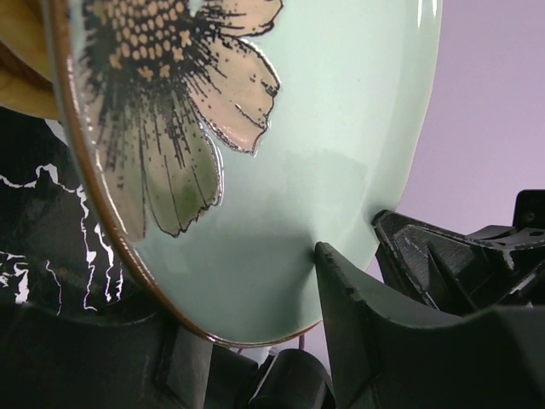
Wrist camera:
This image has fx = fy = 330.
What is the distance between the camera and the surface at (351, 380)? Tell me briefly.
Depth: 8.1 centimetres.
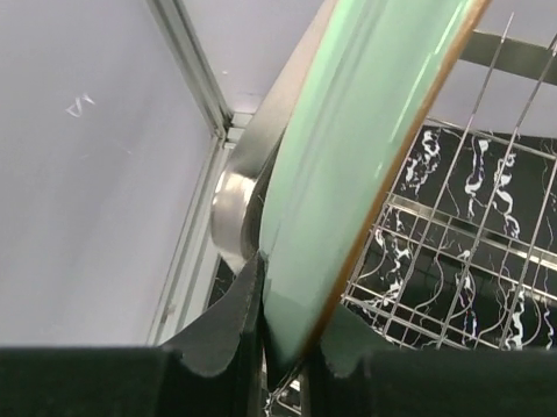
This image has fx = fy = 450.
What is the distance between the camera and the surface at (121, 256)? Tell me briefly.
Depth: 56.2 centimetres.
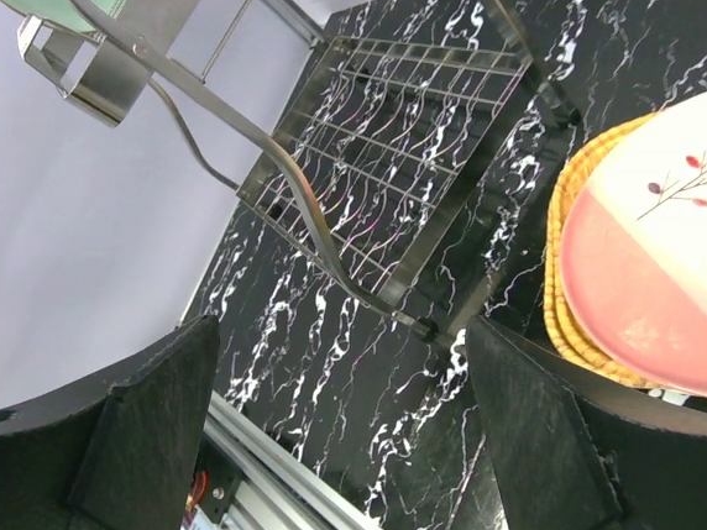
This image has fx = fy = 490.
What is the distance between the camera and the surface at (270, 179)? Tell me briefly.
Depth: 80.0 centimetres.
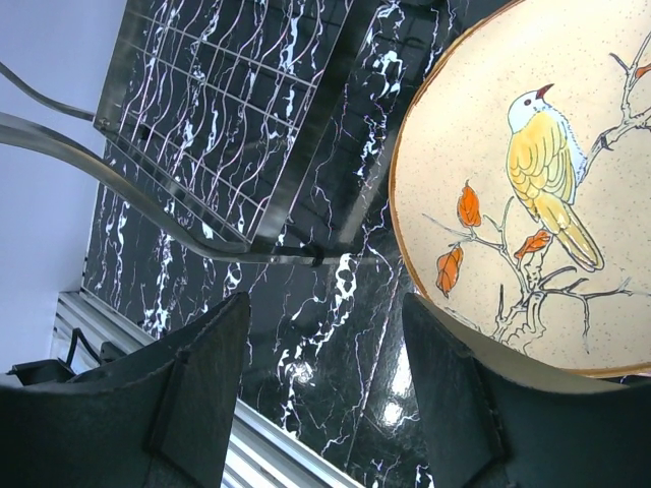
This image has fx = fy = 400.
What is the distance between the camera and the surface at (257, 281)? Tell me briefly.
Depth: 45.3 centimetres.
